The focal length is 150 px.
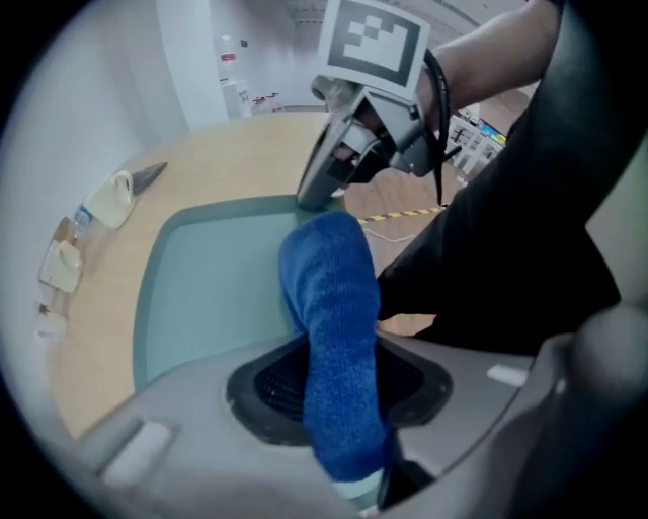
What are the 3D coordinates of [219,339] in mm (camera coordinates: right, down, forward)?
(-92, 68, 102)

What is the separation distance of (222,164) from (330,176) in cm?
22.7

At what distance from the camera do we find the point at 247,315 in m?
0.114

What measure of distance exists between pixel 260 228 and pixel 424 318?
1101mm

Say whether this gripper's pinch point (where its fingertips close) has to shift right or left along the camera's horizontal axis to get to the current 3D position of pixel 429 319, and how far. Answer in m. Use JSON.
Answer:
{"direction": "right", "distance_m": 0.671}

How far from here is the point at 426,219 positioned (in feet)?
4.060

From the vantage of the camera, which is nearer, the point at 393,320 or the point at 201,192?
the point at 201,192

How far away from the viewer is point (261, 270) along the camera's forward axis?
0.437 ft

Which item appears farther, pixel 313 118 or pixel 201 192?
pixel 313 118

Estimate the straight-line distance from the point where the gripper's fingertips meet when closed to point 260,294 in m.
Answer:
0.072

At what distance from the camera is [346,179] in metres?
0.131

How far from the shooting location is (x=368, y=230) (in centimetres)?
111.4

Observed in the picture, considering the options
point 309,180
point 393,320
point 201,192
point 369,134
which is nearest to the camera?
point 369,134

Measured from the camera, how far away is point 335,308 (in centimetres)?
7.5

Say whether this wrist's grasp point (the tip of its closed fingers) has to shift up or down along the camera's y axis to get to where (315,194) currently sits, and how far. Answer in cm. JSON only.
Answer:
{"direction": "up", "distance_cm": 11.8}

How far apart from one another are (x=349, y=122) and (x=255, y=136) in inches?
11.84

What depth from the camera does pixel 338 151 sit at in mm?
110

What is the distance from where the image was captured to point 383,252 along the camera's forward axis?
41.36 inches

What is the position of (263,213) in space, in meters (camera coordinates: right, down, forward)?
(-0.075, -0.051, 0.163)

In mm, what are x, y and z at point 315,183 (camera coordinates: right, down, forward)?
(-13, -71, 136)

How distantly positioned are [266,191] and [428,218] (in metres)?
1.495

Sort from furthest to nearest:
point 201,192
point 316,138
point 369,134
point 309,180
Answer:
1. point 316,138
2. point 201,192
3. point 309,180
4. point 369,134

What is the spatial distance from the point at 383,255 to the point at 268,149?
3.162 feet

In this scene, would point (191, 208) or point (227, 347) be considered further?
point (191, 208)

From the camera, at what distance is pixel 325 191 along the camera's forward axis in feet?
0.471

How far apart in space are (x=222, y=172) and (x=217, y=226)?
0.125m

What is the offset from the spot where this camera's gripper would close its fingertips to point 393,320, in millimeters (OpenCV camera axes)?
(386, 335, 740)
